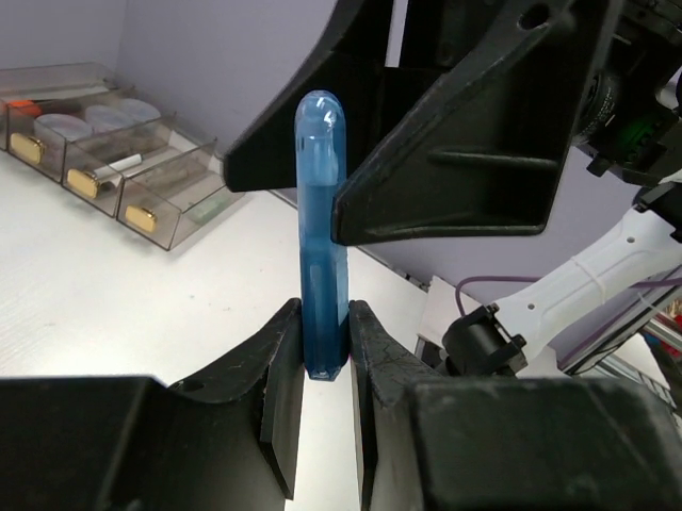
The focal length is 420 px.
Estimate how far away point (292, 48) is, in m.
0.676
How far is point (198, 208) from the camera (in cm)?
53.3
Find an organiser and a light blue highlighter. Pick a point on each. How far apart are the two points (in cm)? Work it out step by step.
Organiser: pixel (174, 210), depth ≈ 48.5 cm
Light blue highlighter: pixel (321, 122), depth ≈ 10.7 cm
Offset in the image plane ≈ 19.4 cm
Depth offset = 48.5 - 10.7 = 37.8 cm
Distance = √(offset in the image plane² + depth offset²) = √(19.4² + 37.8²) = 42.5 cm
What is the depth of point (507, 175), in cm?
13.8
